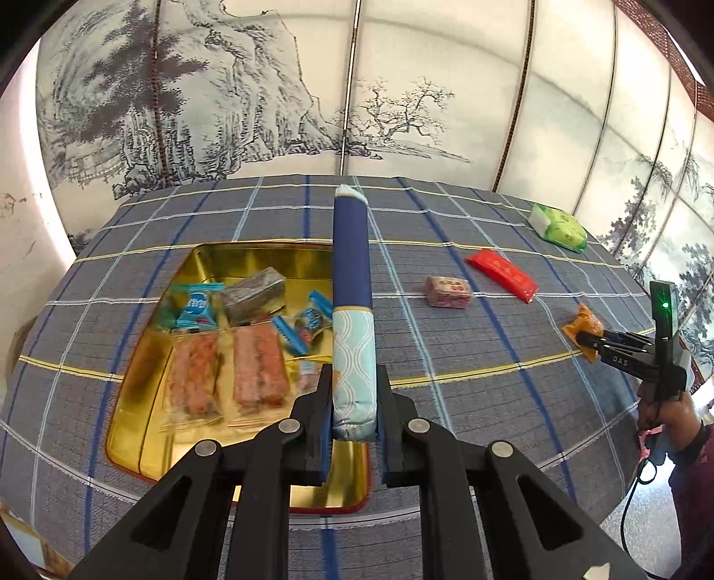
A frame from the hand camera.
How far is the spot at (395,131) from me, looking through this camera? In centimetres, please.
62.5 centimetres
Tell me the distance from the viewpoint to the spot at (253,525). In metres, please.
0.039 metres
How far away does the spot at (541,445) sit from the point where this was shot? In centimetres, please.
18.3 centimetres
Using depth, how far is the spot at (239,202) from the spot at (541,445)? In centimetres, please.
55.5 centimetres
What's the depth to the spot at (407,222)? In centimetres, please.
43.6 centimetres
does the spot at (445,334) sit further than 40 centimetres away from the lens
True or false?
False
